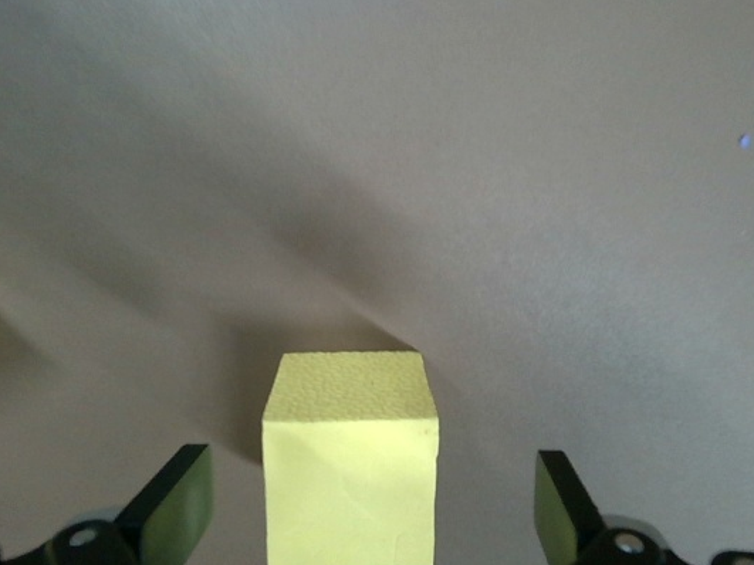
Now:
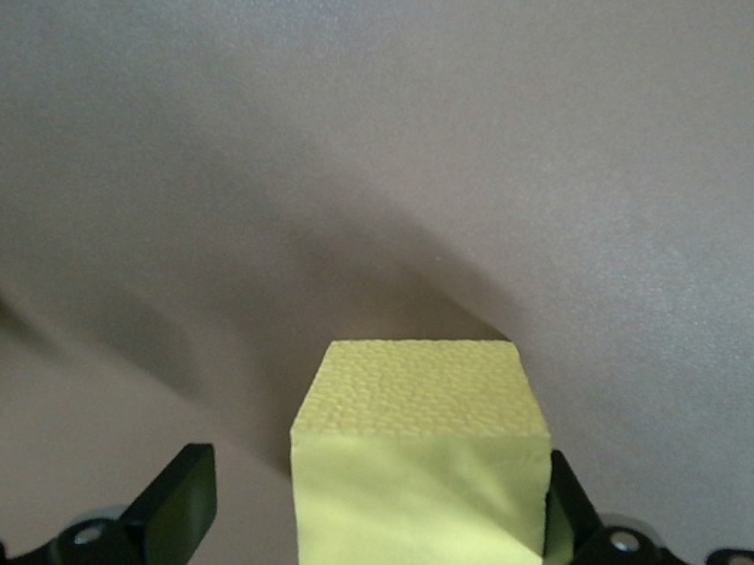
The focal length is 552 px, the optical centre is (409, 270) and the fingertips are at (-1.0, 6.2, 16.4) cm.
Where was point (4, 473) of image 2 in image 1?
out of view
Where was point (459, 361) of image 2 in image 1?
[379, 367]
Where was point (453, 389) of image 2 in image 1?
[375, 388]
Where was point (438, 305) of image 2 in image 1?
[360, 321]
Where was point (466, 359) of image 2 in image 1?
[384, 366]
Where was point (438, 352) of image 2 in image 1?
[364, 361]
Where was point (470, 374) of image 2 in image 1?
[387, 377]
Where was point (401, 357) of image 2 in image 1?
[337, 365]
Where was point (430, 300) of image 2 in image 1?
[355, 316]
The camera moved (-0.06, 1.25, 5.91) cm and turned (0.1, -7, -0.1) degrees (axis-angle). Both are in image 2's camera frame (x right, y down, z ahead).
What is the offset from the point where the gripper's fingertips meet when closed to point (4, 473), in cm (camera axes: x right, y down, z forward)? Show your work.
Same point in image 1: out of view, so can't triangulate
Depth by eye ≈ 19.8 cm
Right of the camera ≈ -14.7 cm
Down from the camera ≈ 7.4 cm
From the fingertips = (right, down, depth) - fingertips = (-14.7, 7.4, 19.8) - (-1.0, 6.2, 16.4) = (-13.7, 1.2, 3.4) cm
Is that point where the fingertips would close? no
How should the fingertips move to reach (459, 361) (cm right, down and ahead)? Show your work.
Same point in image 1: (379, 367)
Lens distortion: small, but there's too little parallax to triangulate reliably
Depth by eye ≈ 16.2 cm
Right of the camera = (x - centre x) · depth / focal length = (459 - 409) · 16.2 / 552 = 1.5 cm
Down from the camera = (y - centre y) · depth / focal length = (361 - 270) · 16.2 / 552 = 2.7 cm
From the fingertips = (right, down, depth) - fingertips = (1.5, 2.7, 16.2) - (-1.0, 6.2, 16.4) = (2.5, -3.5, -0.2) cm
Is that point where the fingertips would close? no
